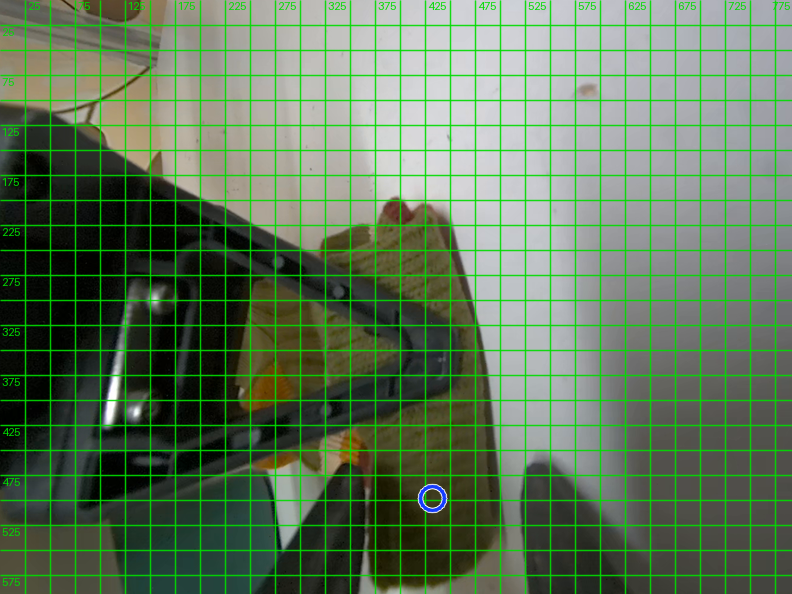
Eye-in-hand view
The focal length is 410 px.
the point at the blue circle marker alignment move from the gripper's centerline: left 0.003 metres and down 0.005 metres
